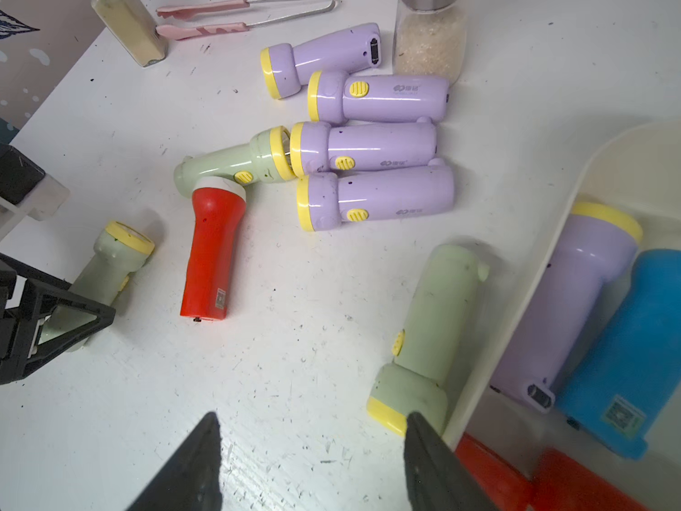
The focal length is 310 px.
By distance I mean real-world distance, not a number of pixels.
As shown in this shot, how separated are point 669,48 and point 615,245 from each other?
0.21 metres

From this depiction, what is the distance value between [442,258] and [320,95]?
6.78 inches

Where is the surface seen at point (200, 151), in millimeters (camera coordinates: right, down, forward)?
(-162, -112, 336)

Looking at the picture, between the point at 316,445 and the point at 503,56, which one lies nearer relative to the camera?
the point at 316,445

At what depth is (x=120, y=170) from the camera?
0.35m

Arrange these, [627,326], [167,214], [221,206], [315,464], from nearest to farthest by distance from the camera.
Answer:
[627,326]
[315,464]
[221,206]
[167,214]

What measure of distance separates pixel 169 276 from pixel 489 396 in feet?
0.95

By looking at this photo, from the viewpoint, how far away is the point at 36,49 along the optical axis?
441 millimetres

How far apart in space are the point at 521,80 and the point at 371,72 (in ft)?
0.45

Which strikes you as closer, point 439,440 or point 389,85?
point 439,440

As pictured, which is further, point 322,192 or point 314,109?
point 314,109

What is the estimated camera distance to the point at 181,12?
377mm

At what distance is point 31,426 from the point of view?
0.869ft

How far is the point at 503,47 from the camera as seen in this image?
30.6 cm

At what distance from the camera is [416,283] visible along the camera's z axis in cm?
24.9

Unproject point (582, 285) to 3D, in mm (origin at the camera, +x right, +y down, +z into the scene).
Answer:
(141, 16, 194)

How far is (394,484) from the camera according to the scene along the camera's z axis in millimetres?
209

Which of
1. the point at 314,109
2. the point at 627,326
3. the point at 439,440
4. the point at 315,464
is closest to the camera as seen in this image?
the point at 439,440

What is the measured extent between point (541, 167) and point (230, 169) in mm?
264

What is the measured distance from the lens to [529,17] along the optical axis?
31.1cm

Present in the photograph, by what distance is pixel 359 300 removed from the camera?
0.25 m

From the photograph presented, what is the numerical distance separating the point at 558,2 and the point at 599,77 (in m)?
0.09

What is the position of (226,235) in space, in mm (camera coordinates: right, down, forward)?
(-103, -17, 264)
